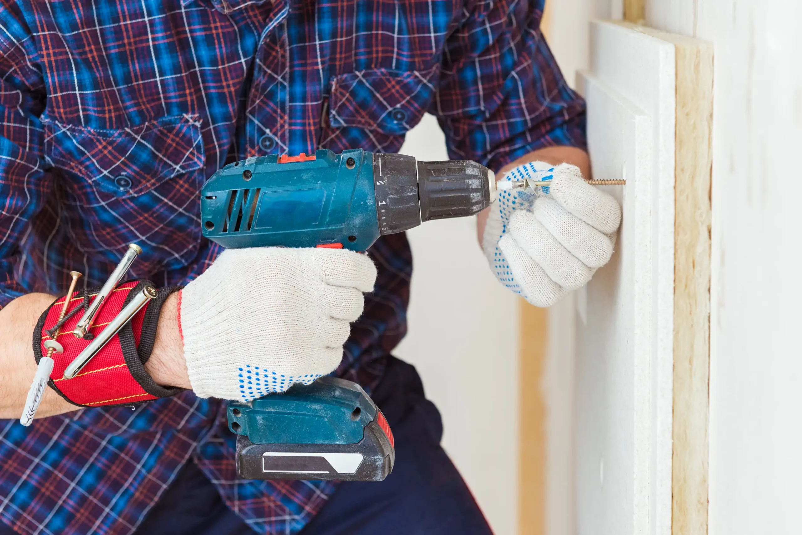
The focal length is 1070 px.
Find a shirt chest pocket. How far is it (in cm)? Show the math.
Pixel: (131, 187)
Edge pixels: (46, 137), (200, 225)
Span in pixels = sqrt((200 - 46)**2 + (225 - 137)**2) = 177 px
Physical span ~ 13.5 cm
Distance from the camera = focal length * physical span / span in pixels = 1070 * 13.5 / 177 = 81.6 cm
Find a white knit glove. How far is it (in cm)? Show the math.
Pixel: (270, 318)
Edge pixels: (187, 359), (374, 266)
Span in pixels = sqrt((374 - 187)**2 + (359 - 266)**2) = 209 px
Physical span ~ 13.3 cm
Distance from the camera = focal length * physical span / span in pixels = 1070 * 13.3 / 209 = 68.1 cm
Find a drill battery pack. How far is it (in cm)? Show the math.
Pixel: (313, 435)
Edge pixels: (231, 430), (391, 436)
Span in pixels = sqrt((391 - 231)**2 + (436 - 430)**2) = 160 px
Physical span ~ 10.9 cm
Distance from the camera = focal length * physical span / span in pixels = 1070 * 10.9 / 160 = 72.9 cm
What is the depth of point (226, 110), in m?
0.808
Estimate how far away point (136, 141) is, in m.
0.797
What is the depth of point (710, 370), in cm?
67.0
